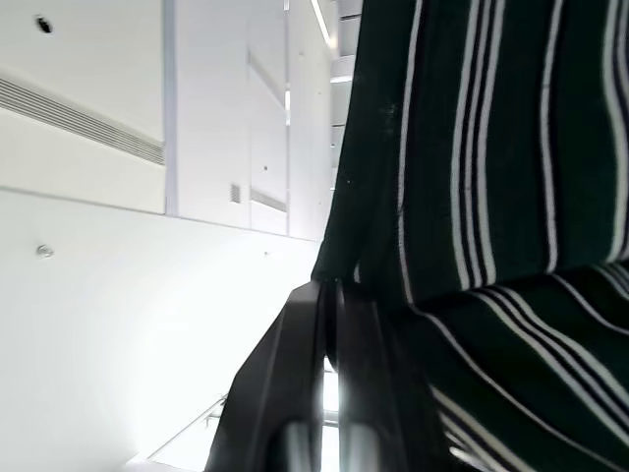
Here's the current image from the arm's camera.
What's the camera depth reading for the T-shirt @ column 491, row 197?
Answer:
9.3 centimeters
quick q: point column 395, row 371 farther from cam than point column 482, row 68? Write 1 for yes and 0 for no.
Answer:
0
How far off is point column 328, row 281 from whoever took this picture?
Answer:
8.8 centimeters
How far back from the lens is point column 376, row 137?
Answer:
9.4 centimeters
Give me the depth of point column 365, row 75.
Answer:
9.5 centimeters
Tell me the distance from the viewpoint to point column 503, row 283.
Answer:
9.4 centimeters
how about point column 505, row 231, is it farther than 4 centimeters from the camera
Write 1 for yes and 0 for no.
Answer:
1
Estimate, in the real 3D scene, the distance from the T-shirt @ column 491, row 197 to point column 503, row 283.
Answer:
2.7 centimeters
